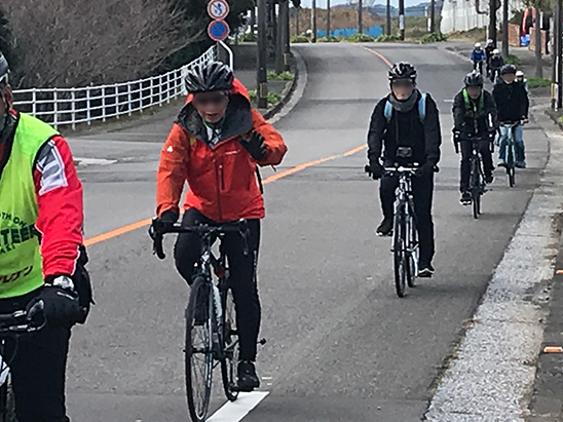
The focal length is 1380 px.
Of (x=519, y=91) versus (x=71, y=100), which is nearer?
(x=519, y=91)

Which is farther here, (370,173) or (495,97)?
(495,97)

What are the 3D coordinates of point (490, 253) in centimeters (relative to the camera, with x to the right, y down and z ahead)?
(213, 43, 1402)

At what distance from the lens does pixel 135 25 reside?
4305 centimetres

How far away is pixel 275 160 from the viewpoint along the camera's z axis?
24.4ft

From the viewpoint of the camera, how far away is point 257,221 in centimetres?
771

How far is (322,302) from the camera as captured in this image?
36.2 ft

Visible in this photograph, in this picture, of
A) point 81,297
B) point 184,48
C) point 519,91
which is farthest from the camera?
point 184,48

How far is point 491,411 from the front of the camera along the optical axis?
7.55m

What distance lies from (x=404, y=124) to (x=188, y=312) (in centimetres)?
485

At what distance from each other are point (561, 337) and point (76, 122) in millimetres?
30461

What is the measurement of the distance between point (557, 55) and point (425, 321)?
1310 inches

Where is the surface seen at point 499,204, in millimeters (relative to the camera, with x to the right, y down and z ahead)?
(2978, -84, 18790)

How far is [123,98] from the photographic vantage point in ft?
140

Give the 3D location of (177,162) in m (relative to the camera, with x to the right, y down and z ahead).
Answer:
(-0.56, -0.26, 7.43)

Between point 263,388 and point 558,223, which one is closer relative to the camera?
point 263,388

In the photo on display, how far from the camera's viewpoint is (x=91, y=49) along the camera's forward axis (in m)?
41.0

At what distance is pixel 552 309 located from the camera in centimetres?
1020

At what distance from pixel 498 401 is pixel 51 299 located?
4.21 m

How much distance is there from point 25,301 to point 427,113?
710cm

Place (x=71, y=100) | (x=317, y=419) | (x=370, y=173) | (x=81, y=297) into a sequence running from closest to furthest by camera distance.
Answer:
(x=81, y=297)
(x=317, y=419)
(x=370, y=173)
(x=71, y=100)

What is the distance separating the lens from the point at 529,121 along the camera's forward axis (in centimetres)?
4076

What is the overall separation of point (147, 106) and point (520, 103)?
950 inches
